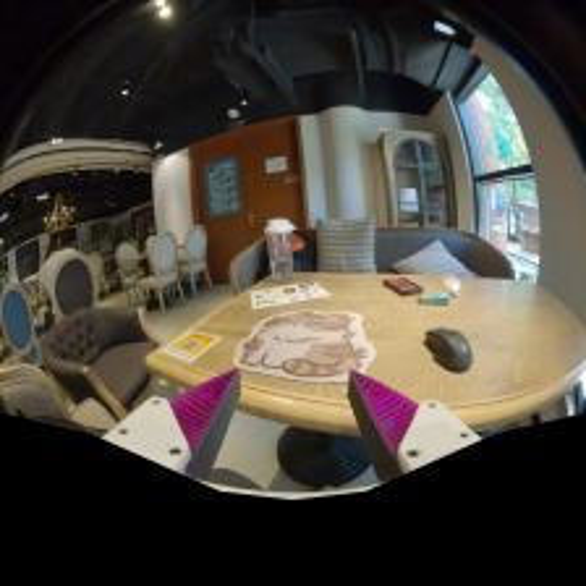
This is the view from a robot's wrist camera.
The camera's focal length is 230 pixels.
What depth would a depth sensor at the camera report for the point at (440, 173) (centimetres)?
=> 204.7 cm.
Depth check: is the point at (202, 401) in front of the mouse from the camera's point of view? Yes or no?
=> Yes.
